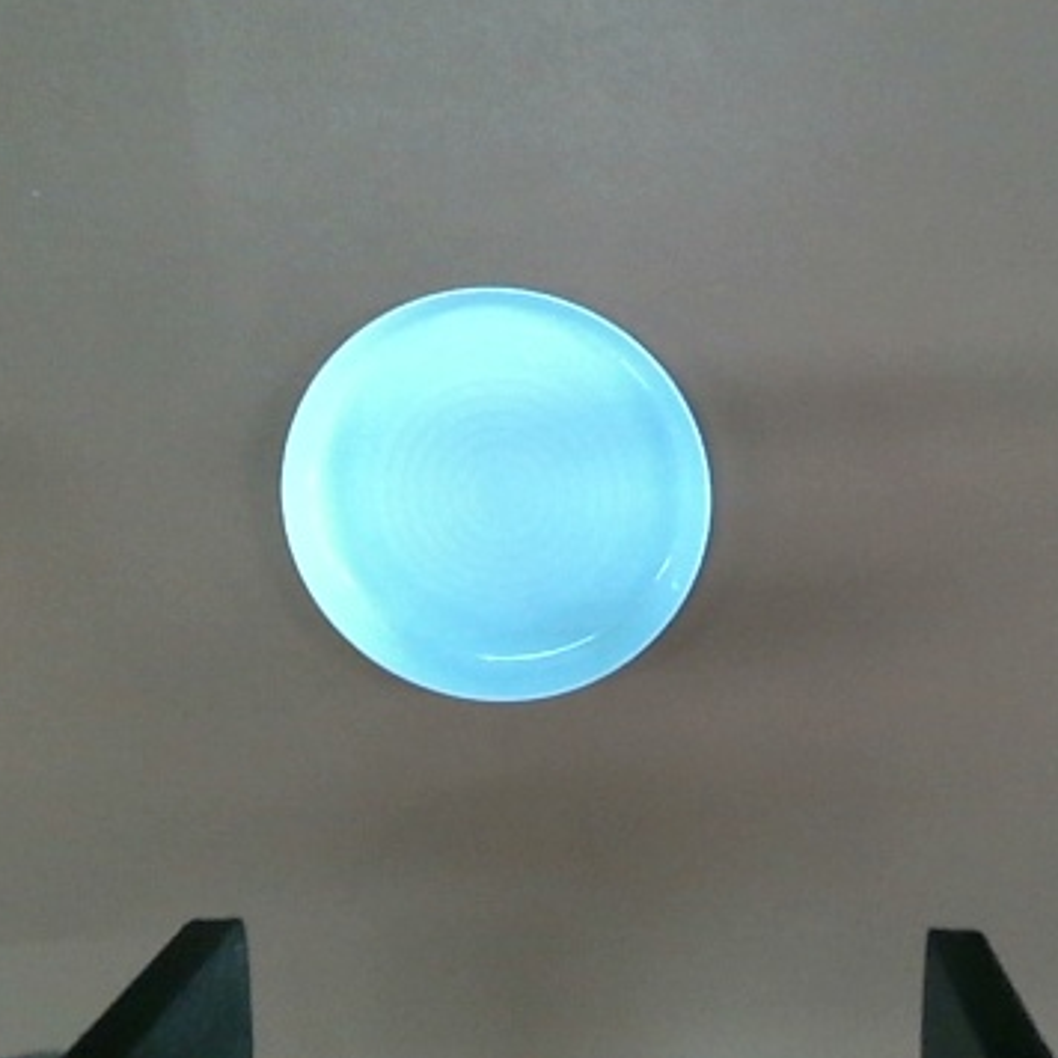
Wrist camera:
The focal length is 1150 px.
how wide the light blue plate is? Close to 183 mm.
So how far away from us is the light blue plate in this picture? It's about 506 mm away.
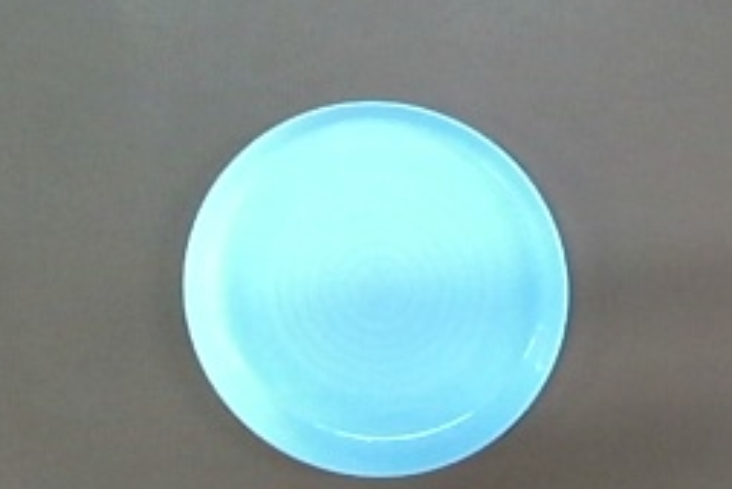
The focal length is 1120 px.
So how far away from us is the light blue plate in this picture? It's about 549 mm away.
